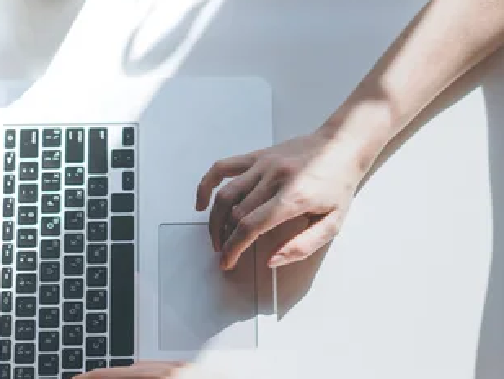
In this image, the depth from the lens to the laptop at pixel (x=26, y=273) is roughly 1108 mm.
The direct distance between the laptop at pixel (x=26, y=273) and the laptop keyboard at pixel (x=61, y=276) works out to 28 mm.
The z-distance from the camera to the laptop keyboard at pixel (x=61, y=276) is 1107 mm.
